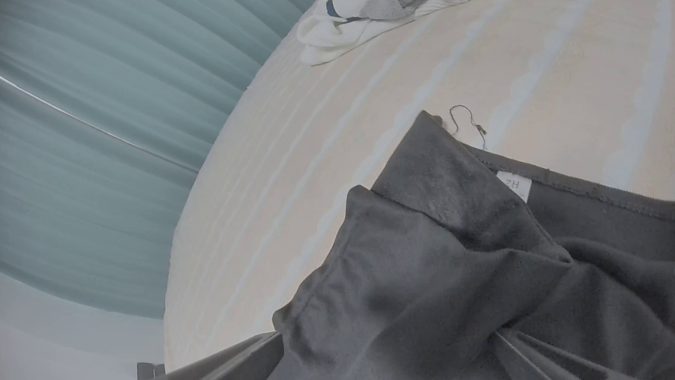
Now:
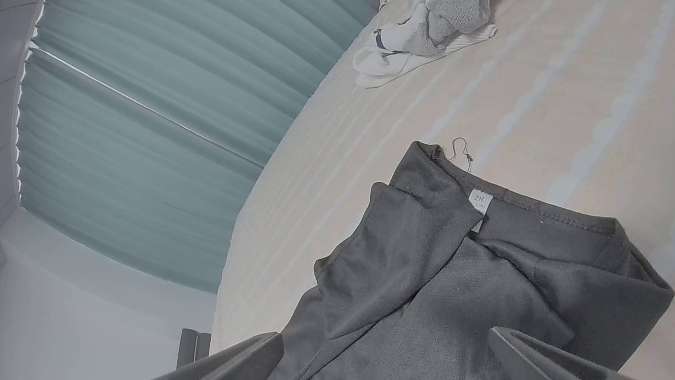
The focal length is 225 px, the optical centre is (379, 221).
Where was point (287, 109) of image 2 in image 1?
[222, 105]
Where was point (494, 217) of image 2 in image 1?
[540, 207]
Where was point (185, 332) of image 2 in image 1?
[141, 366]
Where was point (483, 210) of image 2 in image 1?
[524, 198]
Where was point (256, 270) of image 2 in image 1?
[199, 296]
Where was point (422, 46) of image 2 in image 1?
[386, 7]
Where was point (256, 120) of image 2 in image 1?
[188, 120]
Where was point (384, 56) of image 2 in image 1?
[336, 25]
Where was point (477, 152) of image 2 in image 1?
[490, 123]
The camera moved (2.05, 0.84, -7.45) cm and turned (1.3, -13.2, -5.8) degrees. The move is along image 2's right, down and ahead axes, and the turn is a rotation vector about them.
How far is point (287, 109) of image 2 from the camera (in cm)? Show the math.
Match in image 1: (222, 105)
Lens distortion: too large to triangulate
Depth by eye ≈ 137.1 cm
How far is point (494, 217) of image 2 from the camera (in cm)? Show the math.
Match in image 1: (540, 207)
Lens distortion: too large to triangulate
Depth by eye ≈ 15.5 cm
